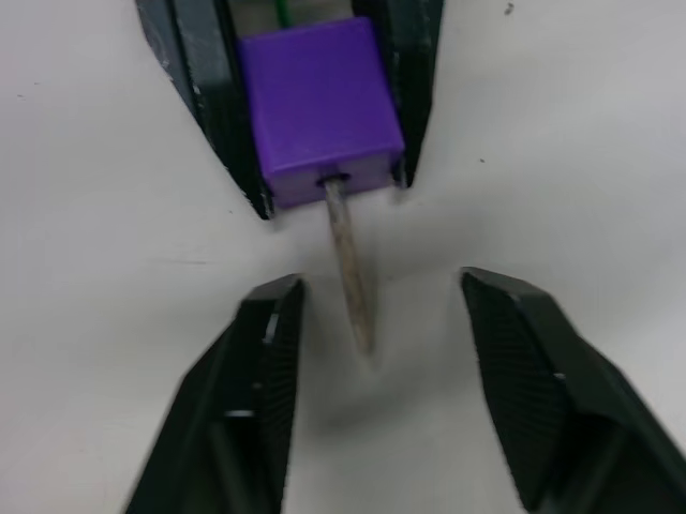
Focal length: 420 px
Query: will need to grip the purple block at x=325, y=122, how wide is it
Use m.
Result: Approx. 0.028 m
